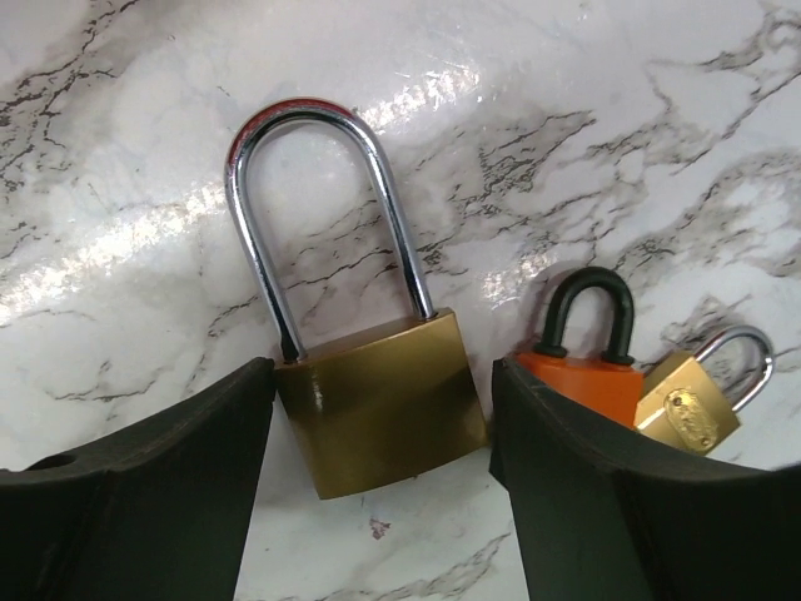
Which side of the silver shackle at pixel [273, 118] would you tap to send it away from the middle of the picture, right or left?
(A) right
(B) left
A

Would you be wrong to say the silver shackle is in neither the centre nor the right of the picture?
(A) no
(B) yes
A

